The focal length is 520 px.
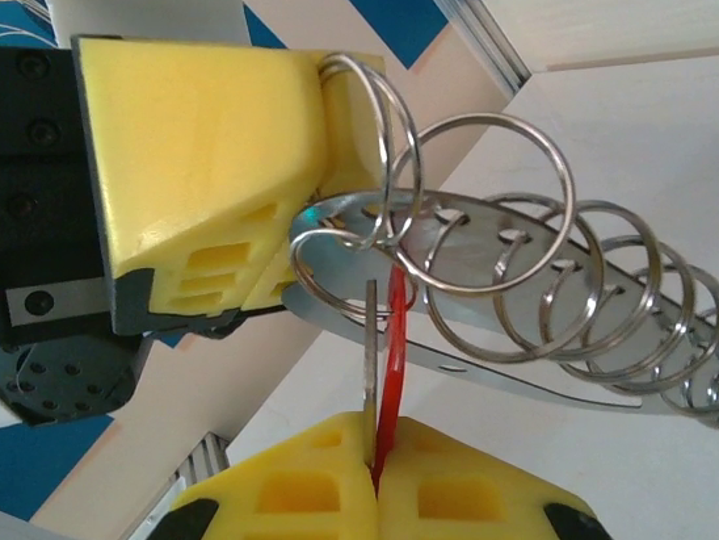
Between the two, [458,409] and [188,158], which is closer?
[188,158]

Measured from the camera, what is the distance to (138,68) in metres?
0.067

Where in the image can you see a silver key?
(373, 344)

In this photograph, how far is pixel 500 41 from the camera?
766 millimetres

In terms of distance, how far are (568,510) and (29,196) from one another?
0.122m

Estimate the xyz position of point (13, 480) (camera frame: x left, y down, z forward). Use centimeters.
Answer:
(45.0, 27.3, 68.5)

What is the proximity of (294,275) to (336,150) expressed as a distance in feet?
0.108

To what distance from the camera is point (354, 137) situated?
65 millimetres

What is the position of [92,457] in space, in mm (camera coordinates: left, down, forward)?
(367, 258, 719)

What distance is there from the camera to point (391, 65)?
2.420ft

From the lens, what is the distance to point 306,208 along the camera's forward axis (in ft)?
0.233

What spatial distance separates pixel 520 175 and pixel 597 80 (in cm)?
15.8

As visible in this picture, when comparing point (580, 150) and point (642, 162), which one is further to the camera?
point (580, 150)

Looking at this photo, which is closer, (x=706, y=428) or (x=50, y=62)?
(x=50, y=62)

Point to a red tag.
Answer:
(398, 338)

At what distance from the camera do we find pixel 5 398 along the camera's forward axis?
234 mm

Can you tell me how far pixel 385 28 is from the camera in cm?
71.9

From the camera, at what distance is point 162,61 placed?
6.6 centimetres
